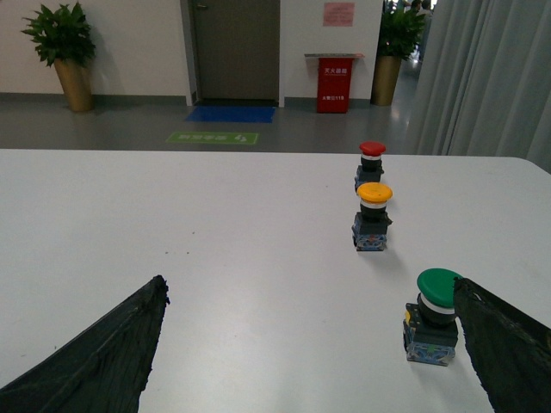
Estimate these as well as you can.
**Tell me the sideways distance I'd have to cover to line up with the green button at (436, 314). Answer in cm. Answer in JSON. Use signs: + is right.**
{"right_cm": 10.3}

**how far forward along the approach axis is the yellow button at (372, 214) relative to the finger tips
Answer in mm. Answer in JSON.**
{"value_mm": 243}

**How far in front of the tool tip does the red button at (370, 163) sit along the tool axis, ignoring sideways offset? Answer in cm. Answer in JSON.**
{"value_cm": 38.4}

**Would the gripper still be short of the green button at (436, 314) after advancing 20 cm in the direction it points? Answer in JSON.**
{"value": false}

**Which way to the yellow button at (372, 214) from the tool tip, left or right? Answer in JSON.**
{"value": "right"}

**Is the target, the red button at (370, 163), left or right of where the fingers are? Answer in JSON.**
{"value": "right"}

